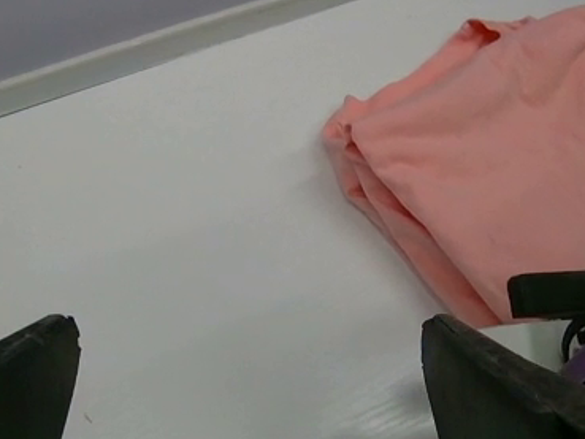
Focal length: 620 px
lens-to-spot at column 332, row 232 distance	44.2 cm
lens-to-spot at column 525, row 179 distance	44.9 cm
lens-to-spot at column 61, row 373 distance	13.6 cm
